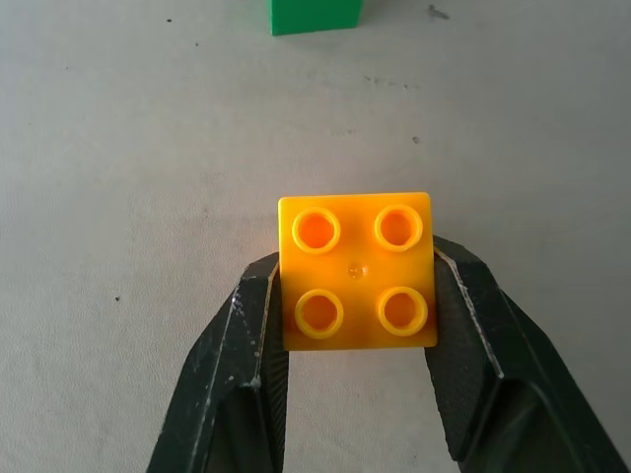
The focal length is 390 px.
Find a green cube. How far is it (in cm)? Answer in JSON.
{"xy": [290, 15], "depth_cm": 13.4}
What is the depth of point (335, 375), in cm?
8.8
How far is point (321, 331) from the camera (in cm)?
8.0
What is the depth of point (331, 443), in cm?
9.1
